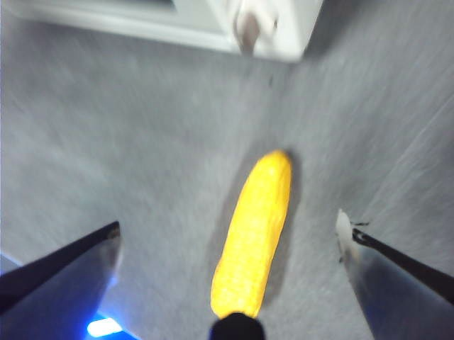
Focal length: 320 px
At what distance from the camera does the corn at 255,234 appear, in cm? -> About 23.9 cm
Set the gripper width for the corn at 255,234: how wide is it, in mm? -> About 40 mm
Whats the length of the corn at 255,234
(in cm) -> About 12.9 cm
